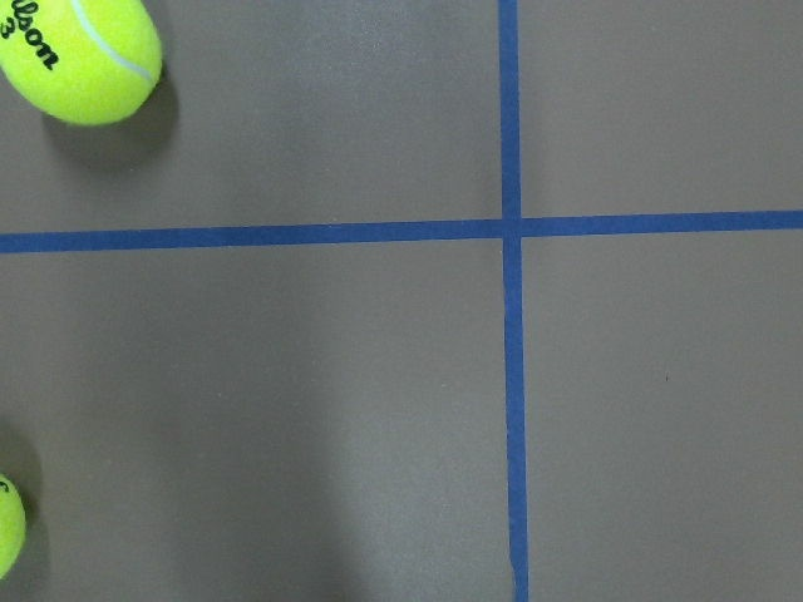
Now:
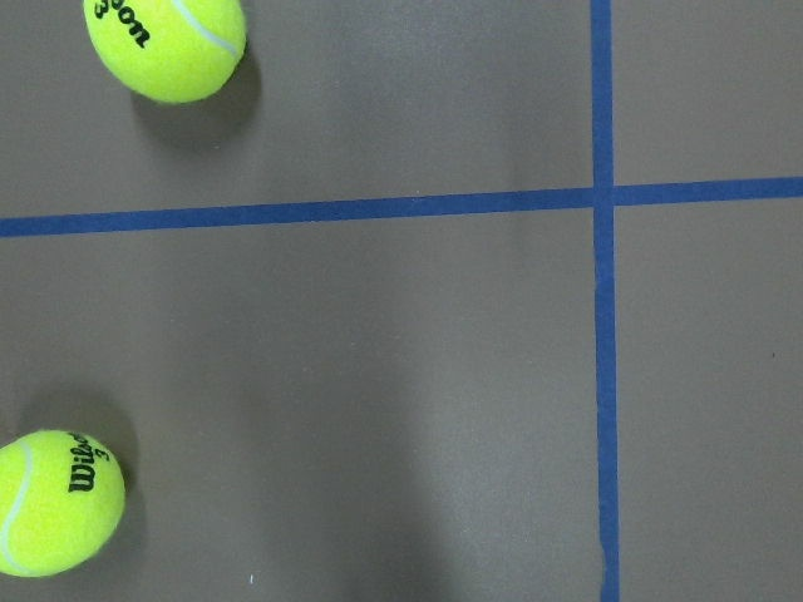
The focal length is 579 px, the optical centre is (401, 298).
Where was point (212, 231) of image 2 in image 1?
[125, 254]
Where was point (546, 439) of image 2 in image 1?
[458, 461]
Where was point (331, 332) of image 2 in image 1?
[247, 357]
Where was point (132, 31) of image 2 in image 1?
[39, 54]
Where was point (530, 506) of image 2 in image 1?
[443, 527]
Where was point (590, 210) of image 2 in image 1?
[499, 240]
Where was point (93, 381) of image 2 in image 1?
out of view
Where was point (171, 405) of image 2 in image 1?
[78, 433]
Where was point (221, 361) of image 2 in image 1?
[132, 387]
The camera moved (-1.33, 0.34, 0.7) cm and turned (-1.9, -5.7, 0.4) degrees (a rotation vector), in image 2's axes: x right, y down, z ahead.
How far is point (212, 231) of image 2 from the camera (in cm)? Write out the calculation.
Match in image 1: (125, 254)
Lens distortion: small
Corrected for the turn = (125, 254) rotated by (1.9, 5.7, -0.4) degrees = (192, 238)
Shift in x = 192 - 212 = -20 px
Pixels from centre = 192 - 401 = -209 px
Depth = (focal length * move right - pixels from centre * move ahead) / shift = (579 * (-1.33) - (-209) * 0.7) / (-20) = (-770.07 - (-146.3)) / (-20) = -623.77 / (-20) = 31.2 cm
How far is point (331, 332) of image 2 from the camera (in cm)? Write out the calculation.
Match in image 1: (247, 357)
Lens distortion: small
Corrected for the turn = (247, 357) rotated by (1.9, 5.7, -0.4) degrees = (308, 337)
Shift in x = 308 - 331 = -23 px
Pixels from centre = 308 - 401 = -93 px
Depth = (focal length * move right - pixels from centre * move ahead) / shift = (579 * (-1.33) - (-93) * 0.7) / (-23) = (-770.07 - (-65.1)) / (-23) = -704.97 / (-23) = 30.7 cm
